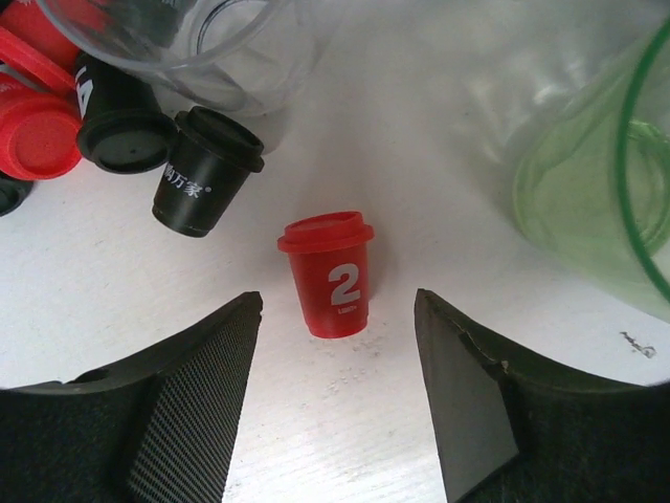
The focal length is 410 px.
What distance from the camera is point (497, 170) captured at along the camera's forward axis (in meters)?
0.169

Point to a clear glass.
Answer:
(210, 43)

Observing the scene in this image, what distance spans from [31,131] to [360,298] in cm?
14.0

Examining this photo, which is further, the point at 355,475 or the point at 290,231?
the point at 355,475

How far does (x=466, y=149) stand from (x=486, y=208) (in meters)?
0.026

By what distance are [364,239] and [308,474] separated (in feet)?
0.366

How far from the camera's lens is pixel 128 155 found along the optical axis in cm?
16.2

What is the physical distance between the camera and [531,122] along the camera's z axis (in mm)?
167

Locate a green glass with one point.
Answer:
(586, 178)

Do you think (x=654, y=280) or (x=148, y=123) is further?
(x=148, y=123)

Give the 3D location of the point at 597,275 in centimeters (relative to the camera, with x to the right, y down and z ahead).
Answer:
(7.0, 0.6, 10.9)

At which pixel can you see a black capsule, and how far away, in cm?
(204, 173), 14.9 cm

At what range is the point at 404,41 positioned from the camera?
16.9 centimetres

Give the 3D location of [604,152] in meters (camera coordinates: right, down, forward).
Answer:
(0.055, -0.021, 0.084)

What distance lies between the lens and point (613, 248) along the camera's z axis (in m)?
0.088

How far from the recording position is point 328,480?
182mm

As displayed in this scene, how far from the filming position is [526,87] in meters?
0.166

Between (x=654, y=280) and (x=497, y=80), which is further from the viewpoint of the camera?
(x=497, y=80)

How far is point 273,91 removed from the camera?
153mm

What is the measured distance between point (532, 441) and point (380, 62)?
0.153 metres
